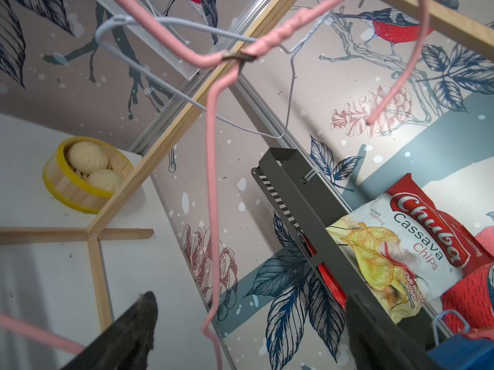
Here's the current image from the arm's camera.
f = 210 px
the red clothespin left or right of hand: right
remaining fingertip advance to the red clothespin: 66 millimeters
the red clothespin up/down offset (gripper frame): down: 138 millimeters
